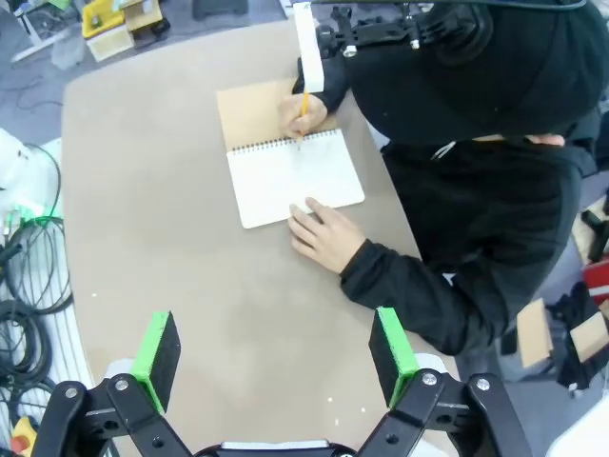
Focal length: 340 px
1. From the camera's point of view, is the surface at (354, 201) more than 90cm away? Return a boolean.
false
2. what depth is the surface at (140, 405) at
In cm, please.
About 7.9cm from the camera.
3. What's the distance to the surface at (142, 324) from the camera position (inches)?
Around 19.6in.
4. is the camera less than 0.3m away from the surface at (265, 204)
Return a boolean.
false
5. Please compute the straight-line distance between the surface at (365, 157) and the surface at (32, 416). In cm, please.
Just about 91.9cm.
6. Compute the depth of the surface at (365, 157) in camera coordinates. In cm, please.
That's 60.6cm.
